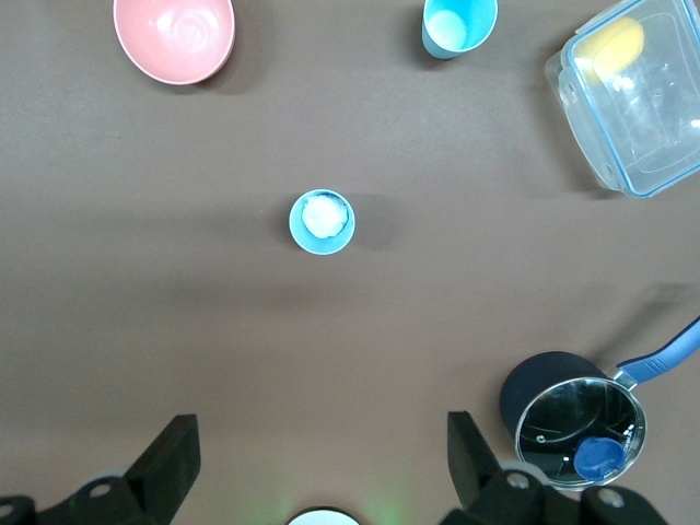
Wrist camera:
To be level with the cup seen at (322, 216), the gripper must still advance 0.396 metres.
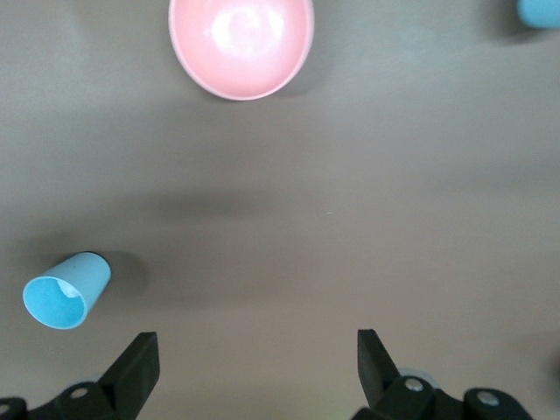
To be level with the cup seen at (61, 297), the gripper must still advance 0.277 metres.
